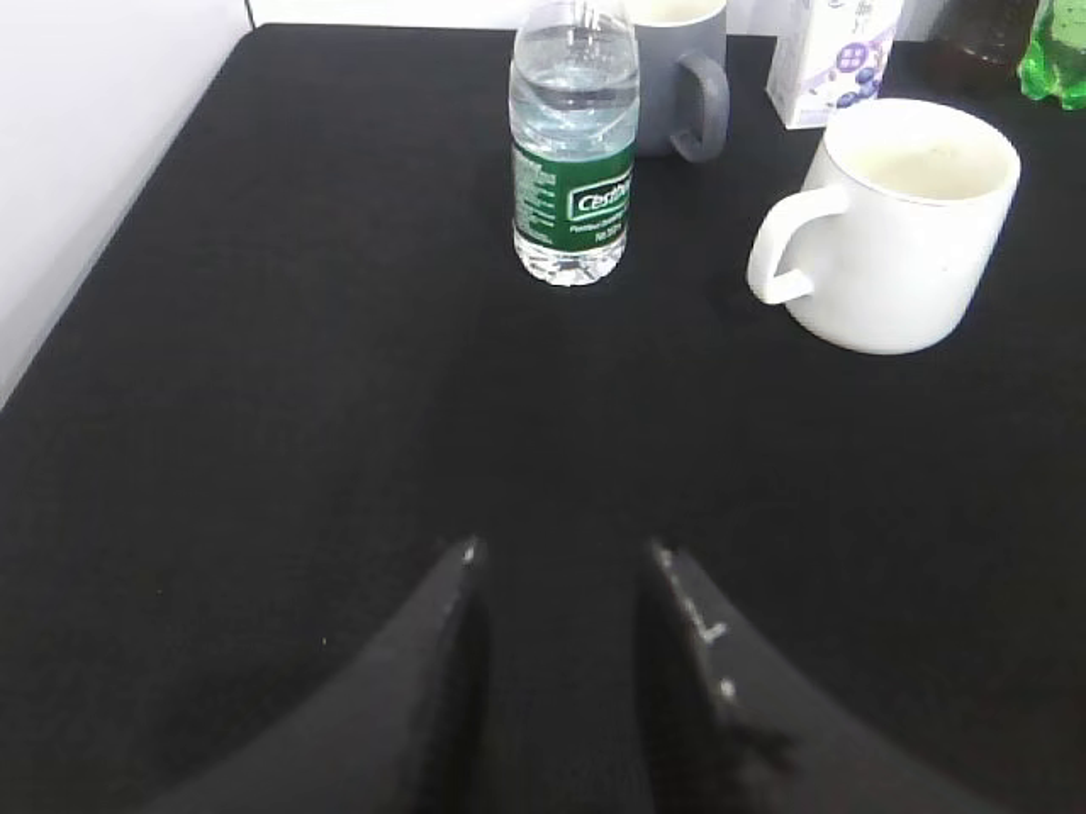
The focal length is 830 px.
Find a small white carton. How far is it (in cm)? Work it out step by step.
Pixel: (832, 61)
Edge pixels: (776, 47), (883, 74)
Span in pixels = sqrt((883 - 776)^2 + (74 - 47)^2) = 110 px
Real span: about 6.6 cm
Distance from the camera = focal length * real span / span in pixels = 830 * 6.6 / 110 = 49.8 cm
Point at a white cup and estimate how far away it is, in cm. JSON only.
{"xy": [891, 221], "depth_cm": 35.2}
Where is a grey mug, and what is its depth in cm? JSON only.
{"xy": [682, 75], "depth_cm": 45.9}
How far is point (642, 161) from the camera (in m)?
0.502
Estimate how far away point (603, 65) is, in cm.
35.1
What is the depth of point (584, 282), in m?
0.424
